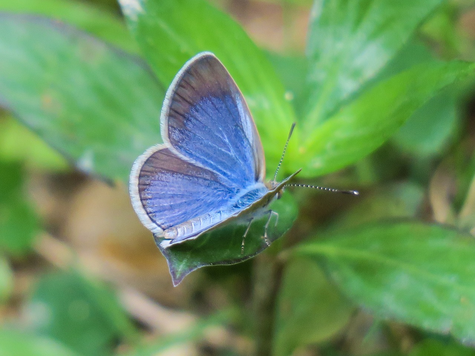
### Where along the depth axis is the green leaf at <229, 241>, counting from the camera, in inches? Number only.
2.1

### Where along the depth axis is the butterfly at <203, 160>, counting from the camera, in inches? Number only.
2.3

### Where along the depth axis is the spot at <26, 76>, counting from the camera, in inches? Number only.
2.6

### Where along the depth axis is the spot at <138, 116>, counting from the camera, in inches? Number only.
2.6

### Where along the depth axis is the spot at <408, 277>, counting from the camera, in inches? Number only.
2.3

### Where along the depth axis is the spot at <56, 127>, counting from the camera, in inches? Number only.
2.5

